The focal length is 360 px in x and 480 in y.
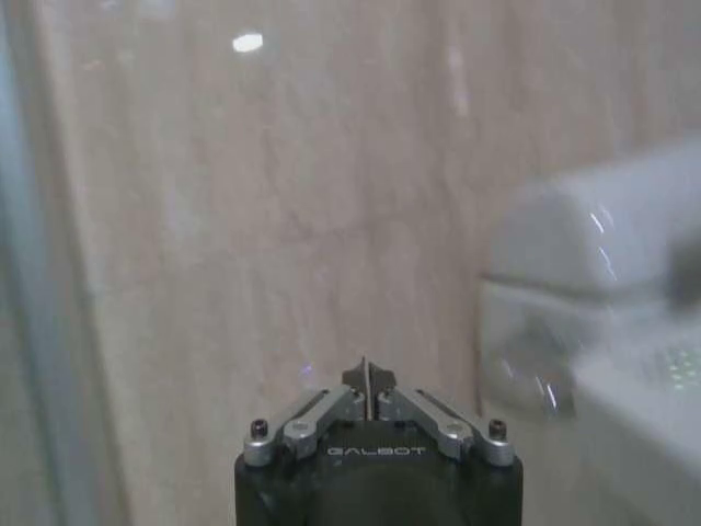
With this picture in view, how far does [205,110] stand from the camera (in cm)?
38.8

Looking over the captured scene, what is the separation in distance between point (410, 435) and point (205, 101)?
1.187 ft

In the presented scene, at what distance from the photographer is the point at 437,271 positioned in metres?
0.409

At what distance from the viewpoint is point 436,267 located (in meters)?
0.409

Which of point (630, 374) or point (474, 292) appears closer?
point (630, 374)

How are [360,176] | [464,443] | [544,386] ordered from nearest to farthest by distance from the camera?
[464,443]
[544,386]
[360,176]

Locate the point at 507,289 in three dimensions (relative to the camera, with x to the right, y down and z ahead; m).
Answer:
(0.144, 0.016, 0.336)

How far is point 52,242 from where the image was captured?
0.322m

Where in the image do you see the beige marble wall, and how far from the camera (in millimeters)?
(275, 198), 391 millimeters

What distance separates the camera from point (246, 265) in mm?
381

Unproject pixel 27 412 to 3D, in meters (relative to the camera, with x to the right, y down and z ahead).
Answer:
(-0.267, 0.089, 0.292)

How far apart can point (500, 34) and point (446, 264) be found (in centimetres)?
23.2

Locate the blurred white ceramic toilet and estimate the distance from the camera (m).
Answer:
(596,285), 0.236 m

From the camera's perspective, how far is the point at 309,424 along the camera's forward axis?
13.3 cm

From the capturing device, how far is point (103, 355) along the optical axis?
350 mm

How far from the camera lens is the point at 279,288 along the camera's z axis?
38.4 centimetres

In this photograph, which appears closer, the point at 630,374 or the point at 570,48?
the point at 630,374

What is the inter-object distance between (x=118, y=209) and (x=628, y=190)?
1.473ft

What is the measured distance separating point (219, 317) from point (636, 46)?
58.6 centimetres
